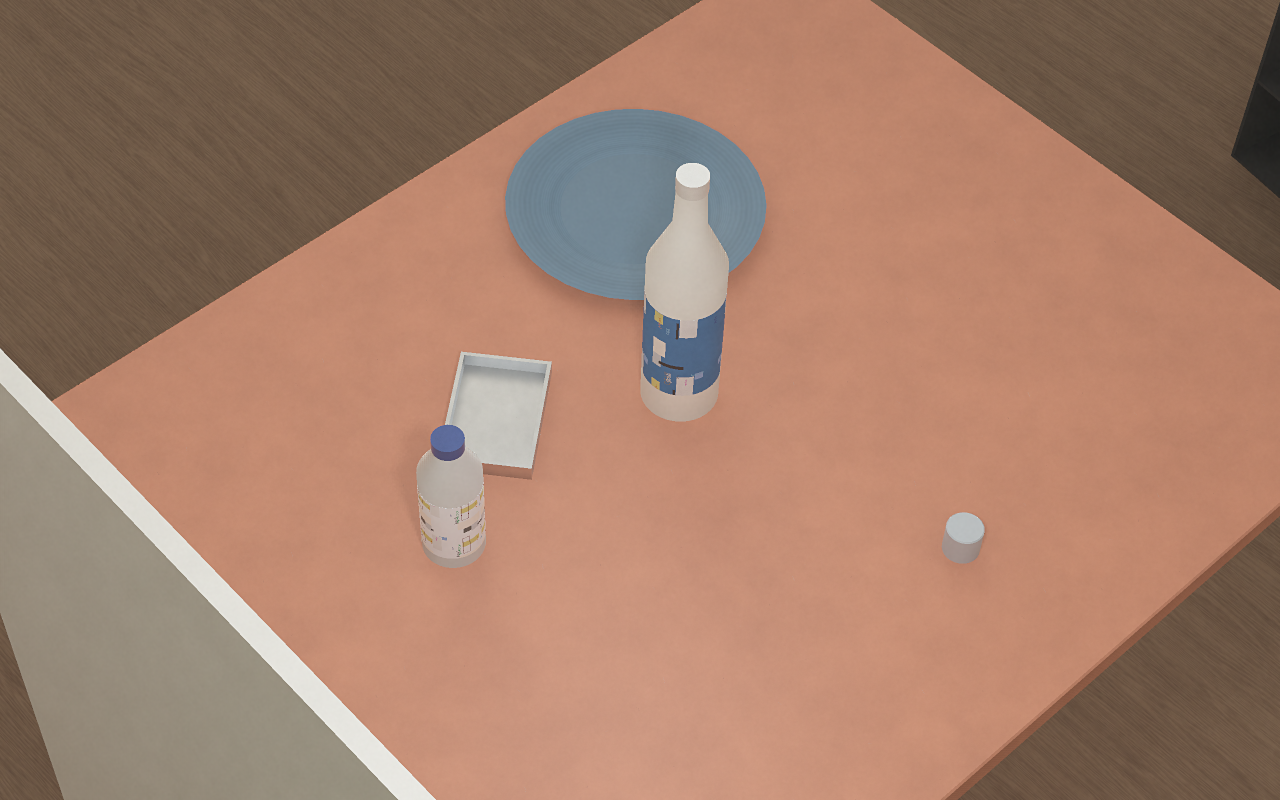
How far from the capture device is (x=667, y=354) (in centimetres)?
217.7

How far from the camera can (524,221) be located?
2.39m

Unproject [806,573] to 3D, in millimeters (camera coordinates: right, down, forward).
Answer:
(153, 159, 2146)

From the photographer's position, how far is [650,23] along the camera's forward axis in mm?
3836

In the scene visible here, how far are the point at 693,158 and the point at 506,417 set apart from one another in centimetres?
39.1

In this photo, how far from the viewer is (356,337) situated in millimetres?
2306

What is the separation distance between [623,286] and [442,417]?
0.24 meters

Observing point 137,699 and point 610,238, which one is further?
point 610,238

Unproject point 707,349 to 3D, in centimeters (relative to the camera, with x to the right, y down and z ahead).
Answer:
(6.3, -4.7, 217.7)

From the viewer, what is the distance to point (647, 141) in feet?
8.11

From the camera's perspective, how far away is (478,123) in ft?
12.08

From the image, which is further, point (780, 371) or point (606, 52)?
point (606, 52)

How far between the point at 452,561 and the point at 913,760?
45.2 cm

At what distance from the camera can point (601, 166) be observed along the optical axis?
8.050 feet

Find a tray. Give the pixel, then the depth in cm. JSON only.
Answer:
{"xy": [500, 410], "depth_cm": 225.0}

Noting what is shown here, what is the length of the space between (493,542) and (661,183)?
1.581 ft

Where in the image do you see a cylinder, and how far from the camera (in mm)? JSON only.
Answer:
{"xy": [963, 537], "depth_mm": 2134}

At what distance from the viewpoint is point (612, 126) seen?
8.135 ft
